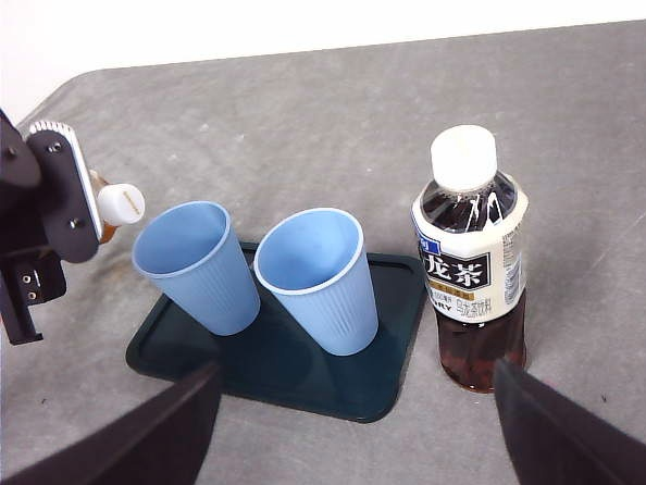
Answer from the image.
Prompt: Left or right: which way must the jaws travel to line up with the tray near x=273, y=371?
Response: Left

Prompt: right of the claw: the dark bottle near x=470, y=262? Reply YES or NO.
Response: YES

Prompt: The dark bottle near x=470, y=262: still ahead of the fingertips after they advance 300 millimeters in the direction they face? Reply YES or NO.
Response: NO

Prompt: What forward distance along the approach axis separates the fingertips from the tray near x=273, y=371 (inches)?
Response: 9.7 inches

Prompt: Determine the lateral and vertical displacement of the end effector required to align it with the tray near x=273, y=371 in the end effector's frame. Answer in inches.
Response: 2.8 inches left, 6.5 inches down

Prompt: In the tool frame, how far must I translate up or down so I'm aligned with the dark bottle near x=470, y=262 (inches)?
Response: 0.8 inches down

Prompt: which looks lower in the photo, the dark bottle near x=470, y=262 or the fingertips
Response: The fingertips

